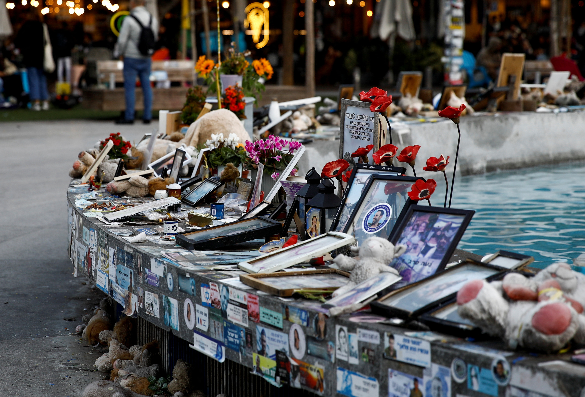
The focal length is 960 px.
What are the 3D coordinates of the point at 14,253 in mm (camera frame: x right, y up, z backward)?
(-2072, -406, -7141)

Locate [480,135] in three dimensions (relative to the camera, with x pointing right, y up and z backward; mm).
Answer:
(2152, 719, -11064)

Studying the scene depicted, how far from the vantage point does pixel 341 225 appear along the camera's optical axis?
13.3 feet

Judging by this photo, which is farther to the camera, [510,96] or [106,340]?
[510,96]

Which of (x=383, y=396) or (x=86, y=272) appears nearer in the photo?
(x=383, y=396)

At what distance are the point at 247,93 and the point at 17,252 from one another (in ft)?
8.54

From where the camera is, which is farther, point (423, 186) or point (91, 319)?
point (91, 319)

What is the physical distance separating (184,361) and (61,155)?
878cm

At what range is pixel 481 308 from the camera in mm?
2670

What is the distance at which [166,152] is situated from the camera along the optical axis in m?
6.76

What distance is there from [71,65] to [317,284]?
2113cm

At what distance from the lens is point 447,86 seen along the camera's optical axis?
12.5m

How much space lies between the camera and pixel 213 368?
4.03 meters

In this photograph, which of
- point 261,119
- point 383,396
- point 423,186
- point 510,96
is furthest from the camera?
point 510,96

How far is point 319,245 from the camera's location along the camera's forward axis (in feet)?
12.2

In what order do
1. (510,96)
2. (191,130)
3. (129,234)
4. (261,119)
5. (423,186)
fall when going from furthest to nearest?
(510,96)
(261,119)
(191,130)
(129,234)
(423,186)

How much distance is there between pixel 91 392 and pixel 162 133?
4.05 metres

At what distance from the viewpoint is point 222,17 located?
26.8 metres

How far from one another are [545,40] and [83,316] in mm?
27726

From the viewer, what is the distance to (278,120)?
29.5 ft

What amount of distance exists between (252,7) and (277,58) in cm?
1575

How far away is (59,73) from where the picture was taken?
22705 mm

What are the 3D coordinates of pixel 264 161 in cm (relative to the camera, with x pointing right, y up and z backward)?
(-15, 20, -518)
